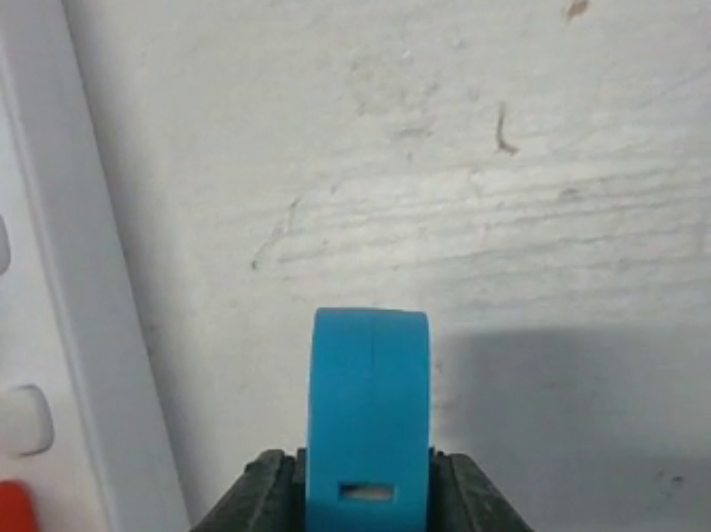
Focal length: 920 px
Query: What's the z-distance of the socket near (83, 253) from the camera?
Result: Its depth is about 8.6 in.
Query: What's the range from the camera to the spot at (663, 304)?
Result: I'd estimate 7.1 in.
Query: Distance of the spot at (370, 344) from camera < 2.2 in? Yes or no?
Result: no
